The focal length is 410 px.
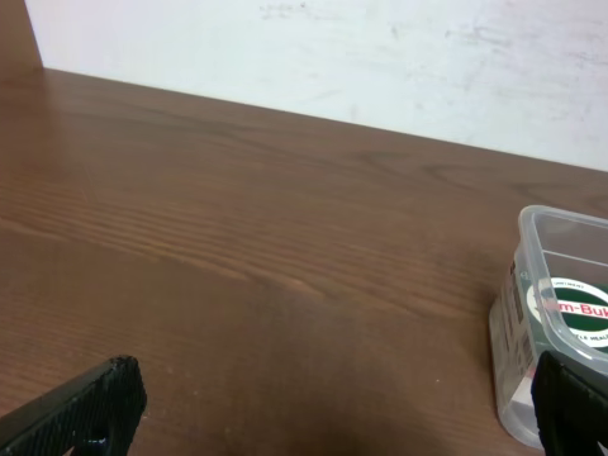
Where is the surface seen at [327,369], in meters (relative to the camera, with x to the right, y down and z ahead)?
(0.016, 0.096, 0.279)

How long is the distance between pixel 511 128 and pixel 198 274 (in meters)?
0.460

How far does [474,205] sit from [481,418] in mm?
260

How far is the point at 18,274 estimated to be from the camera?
327 mm

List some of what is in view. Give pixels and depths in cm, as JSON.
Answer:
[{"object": "tin", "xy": [580, 312], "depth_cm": 24.2}]

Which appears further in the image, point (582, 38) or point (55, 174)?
point (582, 38)

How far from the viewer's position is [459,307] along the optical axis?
0.332 m

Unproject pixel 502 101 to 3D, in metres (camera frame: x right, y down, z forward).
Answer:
(0.265, -0.168, 0.532)

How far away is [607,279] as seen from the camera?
11.48 inches

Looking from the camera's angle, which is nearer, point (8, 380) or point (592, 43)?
point (8, 380)

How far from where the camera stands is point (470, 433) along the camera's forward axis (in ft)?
0.815

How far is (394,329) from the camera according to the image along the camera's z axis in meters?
0.310

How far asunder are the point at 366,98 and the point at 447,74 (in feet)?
0.367

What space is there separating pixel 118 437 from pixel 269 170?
0.406m

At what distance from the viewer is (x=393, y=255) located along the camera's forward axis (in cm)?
37.8

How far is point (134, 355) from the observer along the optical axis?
278 mm

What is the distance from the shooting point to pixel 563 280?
0.264 meters
